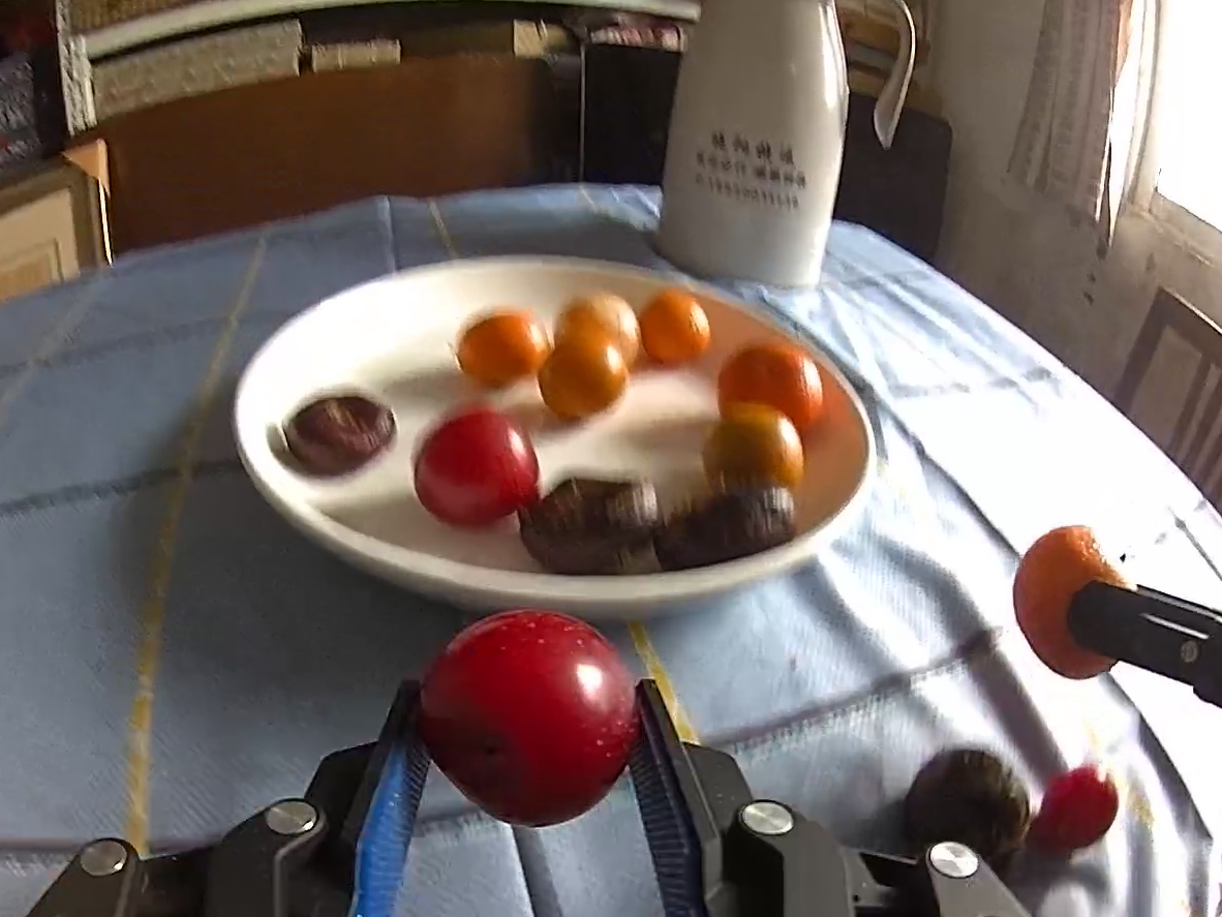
- When you look at this photo, can you tell me which of the two, the red fruit seen at (526,703) or the white plate, is positioned farther away from the camera that took it?
- The white plate.
- How far into the scene is the small red tomato seen at (475,465), counting from the camera?
- 19.2cm.
- Does the red fruit seen at (526,703) have a width larger than 7cm?
- No.
